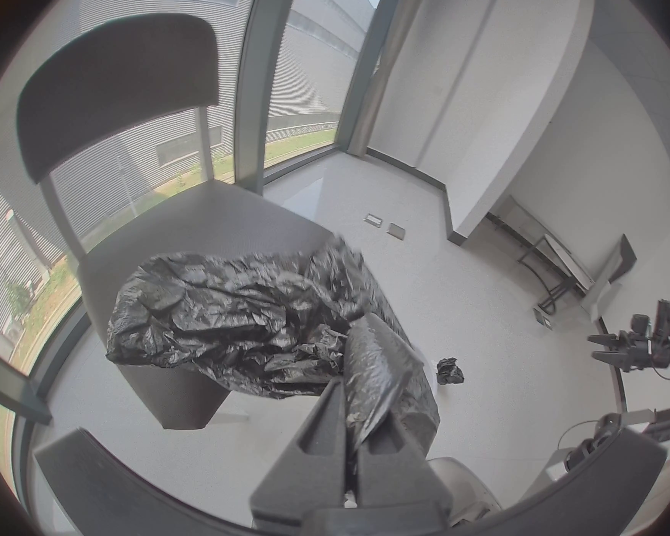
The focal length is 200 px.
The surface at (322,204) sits 125.2 centimetres from the camera.
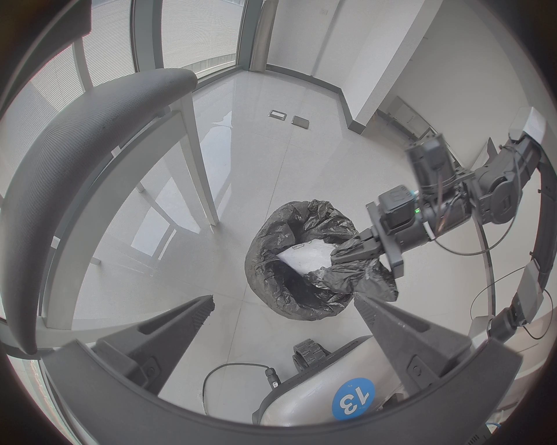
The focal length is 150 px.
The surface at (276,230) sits 28.6 centimetres from the camera.
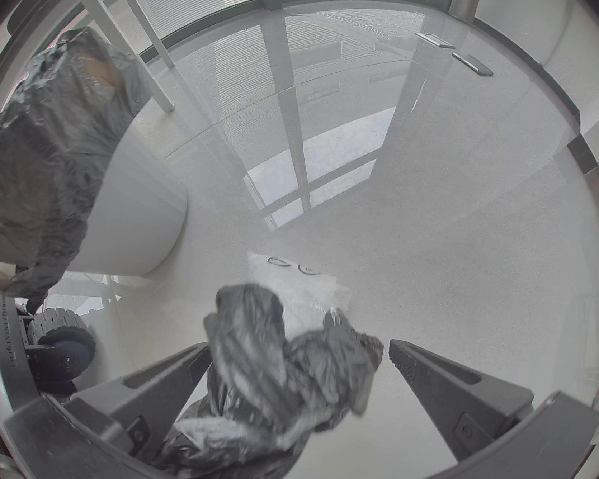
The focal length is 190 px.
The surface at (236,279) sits 21.1 centimetres from the camera.
